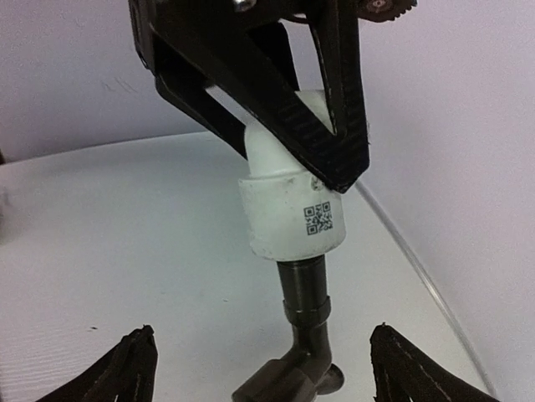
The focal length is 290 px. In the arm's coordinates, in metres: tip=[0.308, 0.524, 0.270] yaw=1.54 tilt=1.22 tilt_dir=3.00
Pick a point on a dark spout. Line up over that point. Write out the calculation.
Dark spout: at (305, 373)
Where the gripper would land: (195, 392)
Error right in the image: about 0.017 m
Error up in the image: about -0.009 m (measured in the arm's xy plane; from this camera angle, the point appears above the landing spot)
Image right, in the arm's axes = (cos(yaw), sin(yaw)) = (cos(1.54), sin(1.54)) = (0.031, 1.000)
Image up, in the arm's axes = (-sin(yaw), cos(yaw)) = (-1.000, 0.031)
Move = error right * image right + error up * image up = 0.017 * (0.031, 1.000) + (-0.009) * (-1.000, 0.031) = (0.010, 0.017) m
Target = tip + move = (0.308, 0.524) + (0.010, 0.017) = (0.318, 0.541) m
Distance to move = sqrt(0.010^2 + 0.017^2) = 0.01972 m
Lined up before moving (within 0.02 m)? 0.01972 < 0.02, so yes
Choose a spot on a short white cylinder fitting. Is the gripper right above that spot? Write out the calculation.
Short white cylinder fitting: at (294, 213)
Where the gripper would land: (195, 392)
Error right in the image: about -0.004 m
Error up in the image: about 0.030 m
Image right, in the arm's axes = (cos(yaw), sin(yaw)) = (cos(1.54), sin(1.54)) = (0.031, 1.000)
Image up, in the arm's axes = (-sin(yaw), cos(yaw)) = (-1.000, 0.031)
Move = error right * image right + error up * image up = -0.004 * (0.031, 1.000) + 0.030 * (-1.000, 0.031) = (-0.030, -0.003) m
Target = tip + move = (0.308, 0.524) + (-0.030, -0.003) = (0.278, 0.521) m
Distance to move = sqrt((-0.030)^2 + (-0.003)^2) = 0.030 m
Lined up (within 0.02 m)? 0.030 >= 0.02, so no
